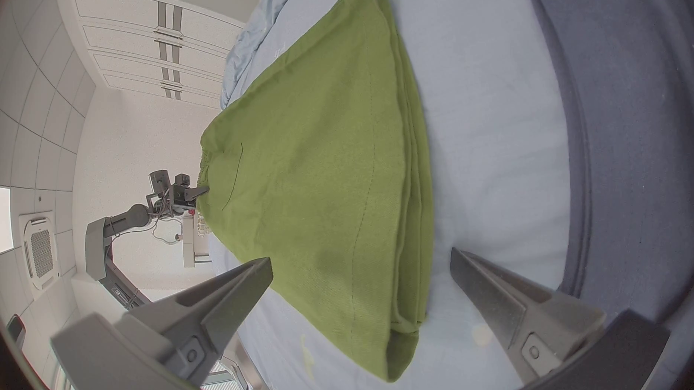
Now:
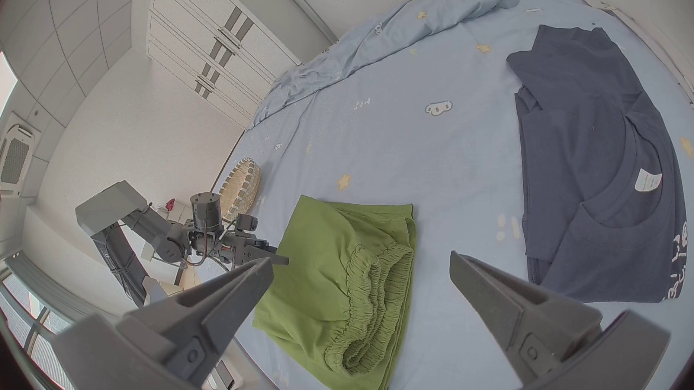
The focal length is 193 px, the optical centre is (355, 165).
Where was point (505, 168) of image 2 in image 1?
[510, 125]
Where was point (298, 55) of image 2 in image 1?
[239, 17]
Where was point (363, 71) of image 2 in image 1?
[286, 8]
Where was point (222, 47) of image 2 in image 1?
[167, 45]
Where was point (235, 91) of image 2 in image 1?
[201, 80]
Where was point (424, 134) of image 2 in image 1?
hidden
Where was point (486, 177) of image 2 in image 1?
[454, 158]
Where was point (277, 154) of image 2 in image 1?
hidden
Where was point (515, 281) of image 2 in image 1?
on the gripper
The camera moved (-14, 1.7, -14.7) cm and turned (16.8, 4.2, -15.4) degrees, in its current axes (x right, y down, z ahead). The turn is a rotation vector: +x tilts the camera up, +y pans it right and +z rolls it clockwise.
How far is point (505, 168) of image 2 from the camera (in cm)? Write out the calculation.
Match in image 1: (510, 125)
Lens distortion: too large to triangulate
Depth by eye ≈ 21.8 cm
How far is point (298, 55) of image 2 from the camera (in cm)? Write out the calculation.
Match in image 1: (239, 17)
Lens distortion: too large to triangulate
Depth by eye ≈ 130.0 cm
